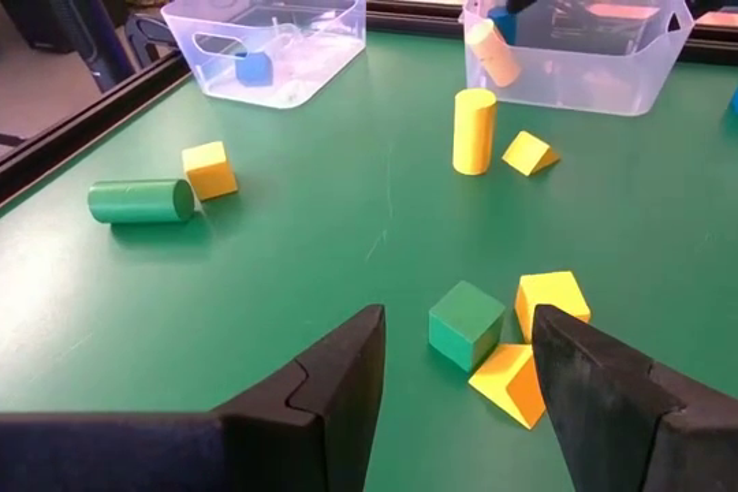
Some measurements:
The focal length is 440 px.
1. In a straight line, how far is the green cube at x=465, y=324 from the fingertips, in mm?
117
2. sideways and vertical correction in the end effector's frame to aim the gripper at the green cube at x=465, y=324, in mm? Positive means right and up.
10, -57
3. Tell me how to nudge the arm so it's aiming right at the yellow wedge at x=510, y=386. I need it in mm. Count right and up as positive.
32, -80
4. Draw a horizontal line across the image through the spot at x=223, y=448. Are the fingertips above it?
yes
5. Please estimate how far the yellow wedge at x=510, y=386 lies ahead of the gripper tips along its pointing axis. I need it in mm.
83
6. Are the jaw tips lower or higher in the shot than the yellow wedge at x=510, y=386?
higher
